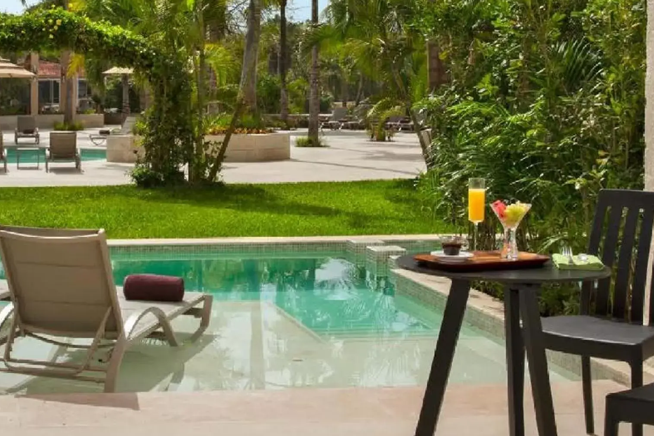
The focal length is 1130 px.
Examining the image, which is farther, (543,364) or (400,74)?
(400,74)

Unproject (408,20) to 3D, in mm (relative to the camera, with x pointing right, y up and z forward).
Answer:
(891, 2168, 12285)

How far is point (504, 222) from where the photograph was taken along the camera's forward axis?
380 cm

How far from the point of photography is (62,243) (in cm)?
534

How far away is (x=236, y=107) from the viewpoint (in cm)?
1653

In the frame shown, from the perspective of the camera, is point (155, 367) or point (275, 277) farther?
point (275, 277)

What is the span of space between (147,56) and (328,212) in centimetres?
448

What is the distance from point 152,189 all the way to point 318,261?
6.79 m

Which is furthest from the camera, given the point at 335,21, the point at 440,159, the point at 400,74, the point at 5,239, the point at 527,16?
the point at 335,21

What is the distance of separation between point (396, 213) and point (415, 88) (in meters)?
10.9

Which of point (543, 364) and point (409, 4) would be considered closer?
point (543, 364)

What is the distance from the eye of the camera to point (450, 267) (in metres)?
3.45

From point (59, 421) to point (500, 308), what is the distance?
3513mm

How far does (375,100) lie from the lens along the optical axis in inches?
865

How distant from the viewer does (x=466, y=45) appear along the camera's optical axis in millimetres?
8297

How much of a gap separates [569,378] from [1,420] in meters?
3.07

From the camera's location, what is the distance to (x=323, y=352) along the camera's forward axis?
6944mm

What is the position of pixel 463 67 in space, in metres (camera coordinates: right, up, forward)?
(1.00, 1.10, 8.22)

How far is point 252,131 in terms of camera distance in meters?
23.2

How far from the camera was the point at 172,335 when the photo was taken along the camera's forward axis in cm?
647

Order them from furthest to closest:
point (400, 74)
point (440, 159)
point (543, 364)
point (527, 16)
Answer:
1. point (400, 74)
2. point (440, 159)
3. point (527, 16)
4. point (543, 364)

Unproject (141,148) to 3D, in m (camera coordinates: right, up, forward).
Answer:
(-3.42, 1.28, 20.70)

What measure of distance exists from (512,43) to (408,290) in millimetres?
2412
